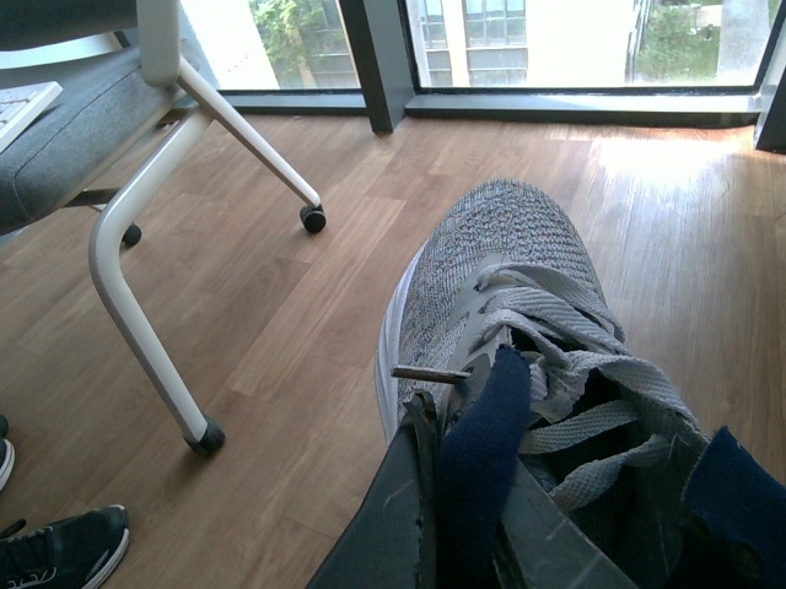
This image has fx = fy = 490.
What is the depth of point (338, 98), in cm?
150.2
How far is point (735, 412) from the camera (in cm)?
59.1
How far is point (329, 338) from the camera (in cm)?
83.4
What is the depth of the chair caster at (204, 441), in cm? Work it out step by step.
Actual span ≈ 4.7 cm
Opposite edges: (197, 453), (216, 425)
Apparent span = √((216 − 197)² + (453 − 425)²) = 34 px
Depth = focal length × actual span ÷ apparent span = 490 × 4.7 ÷ 34 = 67.7 cm
